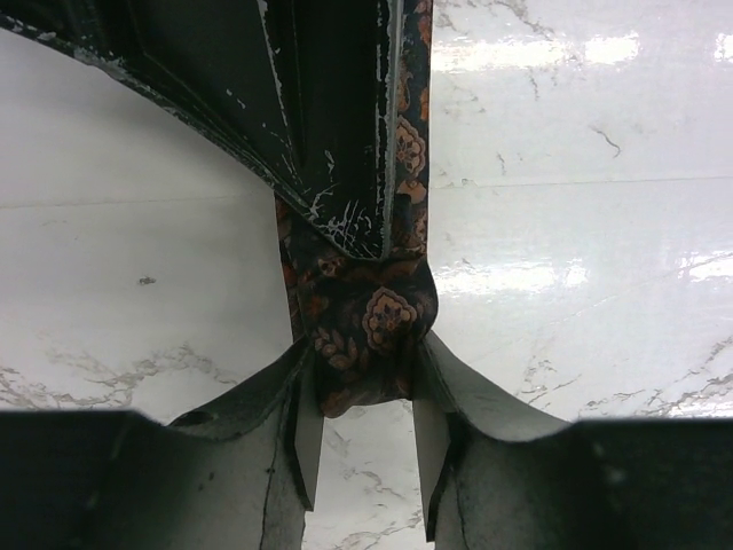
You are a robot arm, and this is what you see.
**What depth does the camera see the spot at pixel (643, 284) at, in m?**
about 0.162 m

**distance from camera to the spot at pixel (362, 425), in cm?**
about 17.2 cm

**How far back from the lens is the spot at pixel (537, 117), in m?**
about 0.146 m

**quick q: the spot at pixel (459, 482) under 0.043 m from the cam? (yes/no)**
no

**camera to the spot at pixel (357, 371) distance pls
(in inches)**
about 5.0 in

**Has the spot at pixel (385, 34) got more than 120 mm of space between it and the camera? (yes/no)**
no

